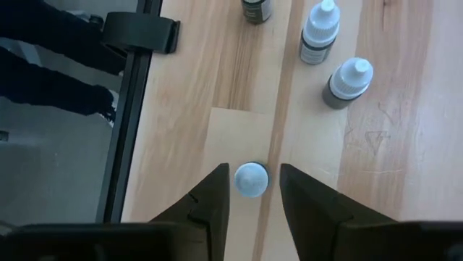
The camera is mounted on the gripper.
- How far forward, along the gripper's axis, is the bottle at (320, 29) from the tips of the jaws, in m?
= 0.029
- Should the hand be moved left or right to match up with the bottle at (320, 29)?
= right
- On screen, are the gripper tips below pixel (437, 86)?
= yes
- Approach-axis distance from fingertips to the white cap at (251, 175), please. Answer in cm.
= 0.6
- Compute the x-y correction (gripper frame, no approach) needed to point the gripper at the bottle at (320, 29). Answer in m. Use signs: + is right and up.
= (0.033, 0.062)
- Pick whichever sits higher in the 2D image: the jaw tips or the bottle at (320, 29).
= the bottle at (320, 29)
